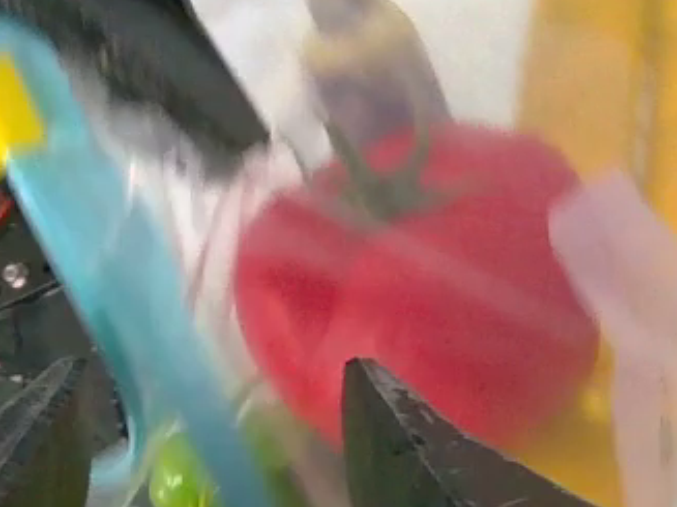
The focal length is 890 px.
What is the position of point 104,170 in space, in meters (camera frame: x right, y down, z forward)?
(-0.034, -0.012, 0.124)

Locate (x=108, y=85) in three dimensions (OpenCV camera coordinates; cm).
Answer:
(-3.7, -2.7, 14.0)

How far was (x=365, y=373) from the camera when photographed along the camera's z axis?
0.438 feet

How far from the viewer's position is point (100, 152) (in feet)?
0.411

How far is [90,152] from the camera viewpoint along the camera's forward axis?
124 millimetres

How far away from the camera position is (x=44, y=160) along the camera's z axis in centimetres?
12.4

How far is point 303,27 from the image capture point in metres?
0.466

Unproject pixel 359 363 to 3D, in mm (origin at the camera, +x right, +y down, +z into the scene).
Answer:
(3, 17, 139)

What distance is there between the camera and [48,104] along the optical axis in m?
0.126

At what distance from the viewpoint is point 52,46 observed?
0.133m

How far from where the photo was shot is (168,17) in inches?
5.95

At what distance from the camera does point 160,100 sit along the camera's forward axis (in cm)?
14.3
